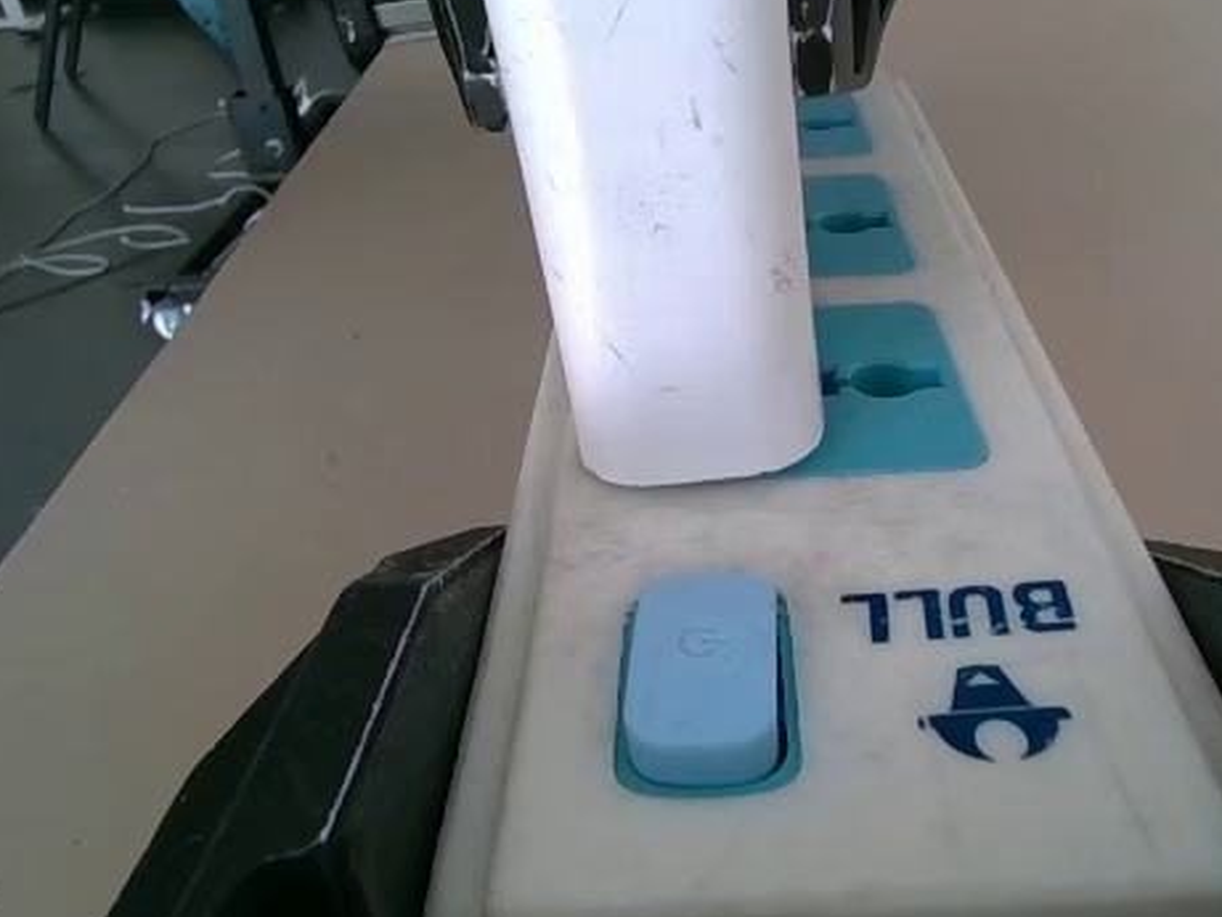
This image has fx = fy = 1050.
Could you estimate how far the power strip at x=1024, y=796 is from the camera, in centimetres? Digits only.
6.7

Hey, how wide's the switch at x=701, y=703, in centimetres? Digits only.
1.0

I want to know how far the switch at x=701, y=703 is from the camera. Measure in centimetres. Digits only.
7.0

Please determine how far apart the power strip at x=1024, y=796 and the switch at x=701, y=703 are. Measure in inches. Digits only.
0.9

